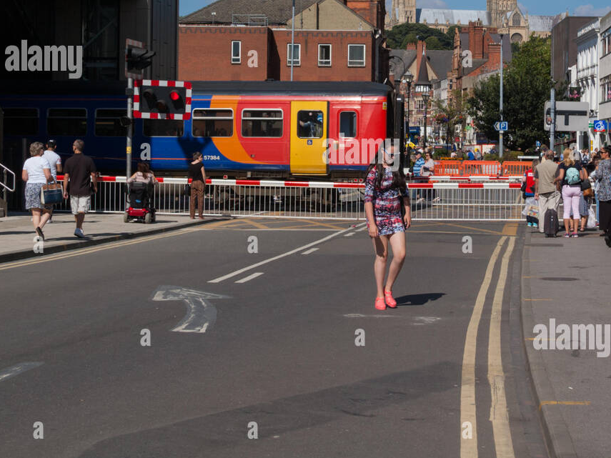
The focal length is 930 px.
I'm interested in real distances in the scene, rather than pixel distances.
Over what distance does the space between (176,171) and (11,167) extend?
4.86 m

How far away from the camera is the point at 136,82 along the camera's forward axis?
69.3 feet

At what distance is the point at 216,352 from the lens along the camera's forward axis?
816 centimetres

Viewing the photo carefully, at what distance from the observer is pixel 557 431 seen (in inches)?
220

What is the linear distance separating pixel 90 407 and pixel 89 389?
526mm

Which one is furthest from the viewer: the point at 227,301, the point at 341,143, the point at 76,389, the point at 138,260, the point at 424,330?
the point at 341,143

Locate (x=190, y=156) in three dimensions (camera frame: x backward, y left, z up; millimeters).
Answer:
(-27663, 3379, 2150)

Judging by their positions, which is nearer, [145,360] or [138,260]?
[145,360]

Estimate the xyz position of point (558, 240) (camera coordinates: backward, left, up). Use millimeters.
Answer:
(-18667, -5115, -237)

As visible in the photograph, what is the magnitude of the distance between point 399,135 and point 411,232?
357 inches

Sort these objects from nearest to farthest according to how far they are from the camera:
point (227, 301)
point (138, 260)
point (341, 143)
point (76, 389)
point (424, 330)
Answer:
point (76, 389) → point (424, 330) → point (227, 301) → point (138, 260) → point (341, 143)

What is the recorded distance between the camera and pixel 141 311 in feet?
33.4

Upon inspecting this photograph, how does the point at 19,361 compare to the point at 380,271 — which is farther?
the point at 380,271

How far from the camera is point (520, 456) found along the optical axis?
17.8 ft

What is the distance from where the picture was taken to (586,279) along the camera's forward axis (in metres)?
12.7

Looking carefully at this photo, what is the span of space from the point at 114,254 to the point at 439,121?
56680 millimetres

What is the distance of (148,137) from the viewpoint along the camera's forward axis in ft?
91.5

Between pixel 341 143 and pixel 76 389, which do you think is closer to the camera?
pixel 76 389

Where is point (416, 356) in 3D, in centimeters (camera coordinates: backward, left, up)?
(-810, -96, -110)

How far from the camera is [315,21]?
72.8 meters

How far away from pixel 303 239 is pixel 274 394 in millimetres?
12245

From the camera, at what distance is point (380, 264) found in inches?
408

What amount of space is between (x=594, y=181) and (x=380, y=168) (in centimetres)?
1277
